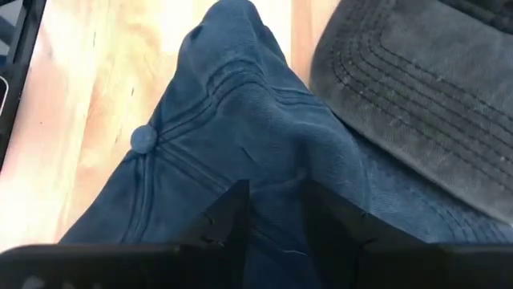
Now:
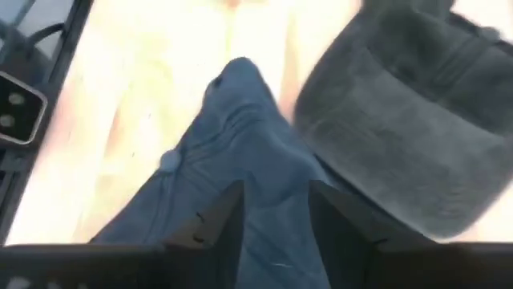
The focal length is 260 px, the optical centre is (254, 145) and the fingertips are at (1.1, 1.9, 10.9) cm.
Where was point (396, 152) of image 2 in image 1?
[461, 111]
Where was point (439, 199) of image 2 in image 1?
out of view
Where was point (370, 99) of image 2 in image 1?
[418, 42]
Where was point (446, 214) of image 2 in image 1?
out of view
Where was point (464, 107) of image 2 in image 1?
out of view
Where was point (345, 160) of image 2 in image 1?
[386, 126]
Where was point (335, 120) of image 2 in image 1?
[368, 74]
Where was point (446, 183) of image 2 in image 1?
out of view
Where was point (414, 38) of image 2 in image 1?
out of view
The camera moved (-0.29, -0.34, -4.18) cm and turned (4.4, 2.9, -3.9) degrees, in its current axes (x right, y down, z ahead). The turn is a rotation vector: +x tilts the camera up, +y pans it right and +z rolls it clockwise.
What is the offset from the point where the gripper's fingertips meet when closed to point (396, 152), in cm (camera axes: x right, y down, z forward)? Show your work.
Same point in image 1: (461, 111)
Lens distortion: small
Corrected for the turn = (461, 111) rotated by (-4.4, -2.9, 3.9) degrees = (440, 145)
Parallax in x = 440 - 396 = 44 px
Pixels from centre = 440 - 254 = 186 px
Depth = (focal length * move right - pixels from centre * move ahead) / parallax = (260 * (-0.29) - 186 * (-4.18)) / 44 = (-75.4 - (-777.48)) / 44 = 702.08 / 44 = 16.0 cm
Right of the camera = (x - centre x) * depth / focal length = (396 - 254) * 16.0 / 260 = 8.7 cm
Down from the camera = (y - centre y) * depth / focal length = (152 - 145) * 16.0 / 260 = 0.4 cm
Offset = (right, down, depth) - fingertips = (8.7, 0.4, 16.0) - (1.1, 1.9, 10.9) = (7.6, -1.5, 5.1) cm
Would the fingertips close on that exact spot? no
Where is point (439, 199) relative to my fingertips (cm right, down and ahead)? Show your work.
Same point in image 1: out of view, so can't triangulate
Depth ≈ 15.5 cm
Right of the camera ≈ 11.2 cm
Down from the camera ≈ 3.3 cm
Offset = (right, down, depth) - fingertips = (11.2, 3.3, 15.5) - (1.1, 1.9, 10.9) = (10.1, 1.4, 4.6) cm
Would the fingertips close on that exact spot? no
